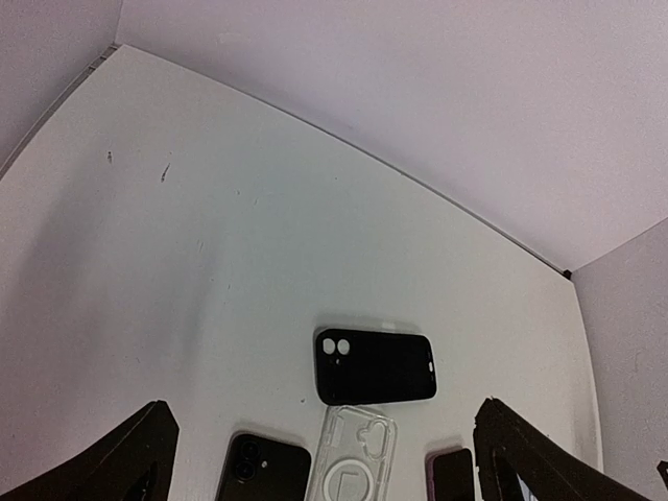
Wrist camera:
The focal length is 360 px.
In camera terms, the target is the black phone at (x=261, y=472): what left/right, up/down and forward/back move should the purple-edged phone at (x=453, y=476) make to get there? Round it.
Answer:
Left by 20 centimeters, up by 8 centimeters, back by 8 centimeters.
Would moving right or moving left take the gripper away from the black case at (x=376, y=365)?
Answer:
Left.
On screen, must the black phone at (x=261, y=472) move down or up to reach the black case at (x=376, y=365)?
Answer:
Up.
